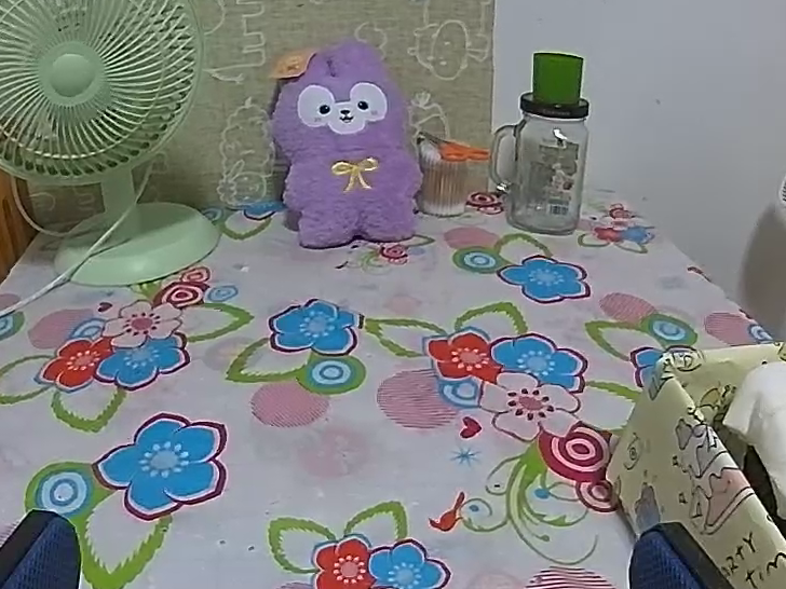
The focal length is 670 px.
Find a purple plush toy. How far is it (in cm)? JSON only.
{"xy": [344, 147], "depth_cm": 63.7}
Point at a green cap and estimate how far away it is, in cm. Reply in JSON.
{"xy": [558, 80], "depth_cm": 61.0}
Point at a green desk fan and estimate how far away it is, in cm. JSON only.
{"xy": [75, 104], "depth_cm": 47.5}
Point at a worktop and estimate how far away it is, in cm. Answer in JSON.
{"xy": [236, 395], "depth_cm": 45.8}
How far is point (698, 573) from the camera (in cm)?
8.6
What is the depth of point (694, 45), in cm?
72.8
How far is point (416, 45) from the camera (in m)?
0.707
